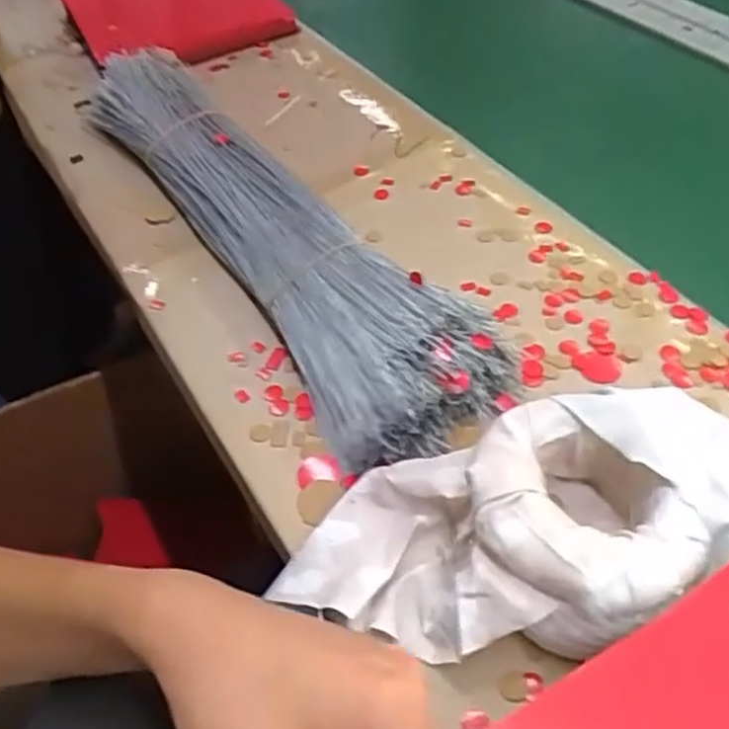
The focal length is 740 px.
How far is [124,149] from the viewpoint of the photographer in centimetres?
70.8

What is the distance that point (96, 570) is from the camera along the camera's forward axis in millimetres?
295

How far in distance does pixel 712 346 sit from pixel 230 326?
0.342 m

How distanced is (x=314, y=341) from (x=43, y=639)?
0.790 feet

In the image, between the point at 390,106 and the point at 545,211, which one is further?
the point at 390,106

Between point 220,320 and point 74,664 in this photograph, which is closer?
point 74,664

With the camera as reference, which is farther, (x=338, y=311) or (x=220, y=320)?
(x=220, y=320)

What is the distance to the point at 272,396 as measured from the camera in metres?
0.509

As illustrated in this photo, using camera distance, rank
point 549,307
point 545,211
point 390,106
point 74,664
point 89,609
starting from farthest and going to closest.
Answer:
point 390,106, point 545,211, point 549,307, point 74,664, point 89,609

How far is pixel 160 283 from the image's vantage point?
59.6 centimetres

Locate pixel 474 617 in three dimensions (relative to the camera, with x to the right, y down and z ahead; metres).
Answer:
(0.054, 0.124, 0.363)

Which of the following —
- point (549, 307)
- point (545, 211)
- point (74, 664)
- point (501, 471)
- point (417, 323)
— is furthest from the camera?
point (545, 211)

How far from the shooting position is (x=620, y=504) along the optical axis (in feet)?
1.435

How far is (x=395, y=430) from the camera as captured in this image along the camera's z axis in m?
0.441

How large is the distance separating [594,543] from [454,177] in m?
0.396

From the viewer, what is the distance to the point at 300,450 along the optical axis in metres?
0.470

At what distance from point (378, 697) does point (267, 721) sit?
1.39 inches

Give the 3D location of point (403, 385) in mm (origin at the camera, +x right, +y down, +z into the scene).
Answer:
(24, 13, 458)

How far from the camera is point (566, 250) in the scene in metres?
0.578

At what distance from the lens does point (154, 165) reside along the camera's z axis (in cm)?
65.6

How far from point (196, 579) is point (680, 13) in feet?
2.654

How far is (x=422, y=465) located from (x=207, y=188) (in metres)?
0.310

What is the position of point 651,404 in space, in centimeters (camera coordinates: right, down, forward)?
(15.5, 2.2, 39.8)
